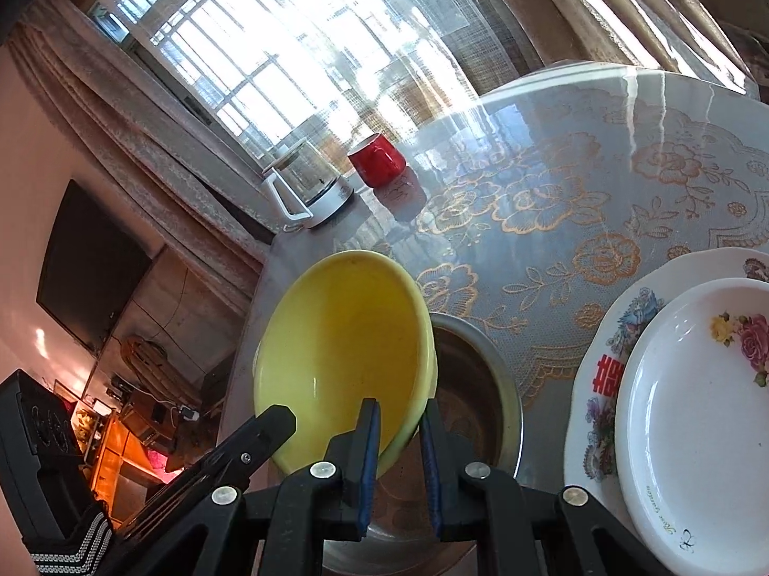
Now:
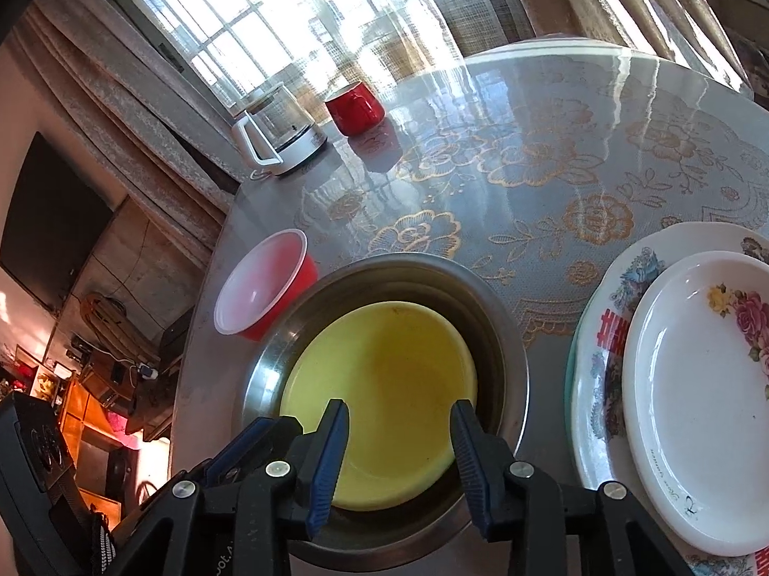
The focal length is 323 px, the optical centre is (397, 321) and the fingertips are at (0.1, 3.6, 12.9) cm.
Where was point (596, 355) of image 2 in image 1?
[591, 400]
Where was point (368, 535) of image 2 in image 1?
[376, 565]
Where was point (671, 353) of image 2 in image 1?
[671, 389]
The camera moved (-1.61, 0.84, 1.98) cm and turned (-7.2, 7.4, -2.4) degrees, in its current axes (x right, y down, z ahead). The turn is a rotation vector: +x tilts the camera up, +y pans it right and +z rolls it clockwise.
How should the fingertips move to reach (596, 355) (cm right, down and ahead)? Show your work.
Match in image 1: (591, 400)
Lens distortion: noticeable, but triangulation still works here
Corrected for the turn = (591, 400) rotated by (7.2, -7.4, 2.4) degrees = (532, 361)
Disparity in x = 532 - 596 = -64 px
Pixels from centre = 532 - 397 = 135 px
Depth = (focal length * move right - pixels from centre * move ahead) / disparity = (323 * (-1.61) - 135 * 1.98) / (-64) = (-520.03 - 267.3) / (-64) = -787.33 / (-64) = 12.3 cm
Right of the camera ≈ 8.8 cm
Down from the camera ≈ 1.5 cm
From the fingertips = (right, down, depth) - fingertips = (8.8, 1.5, 12.3) - (0.1, 3.6, 12.9) = (8.7, -2.1, -0.6) cm
Is that point where the fingertips would close? no
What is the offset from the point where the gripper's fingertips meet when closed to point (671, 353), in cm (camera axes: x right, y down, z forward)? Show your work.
Match in image 1: (671, 389)
Lens distortion: too large to triangulate
Depth ≈ 11.5 cm
Right of the camera ≈ 13.4 cm
Down from the camera ≈ 1.6 cm
From the fingertips = (right, down, depth) - fingertips = (13.4, 1.6, 11.5) - (0.1, 3.6, 12.9) = (13.3, -2.0, -1.4) cm
Is that point where the fingertips would close? no
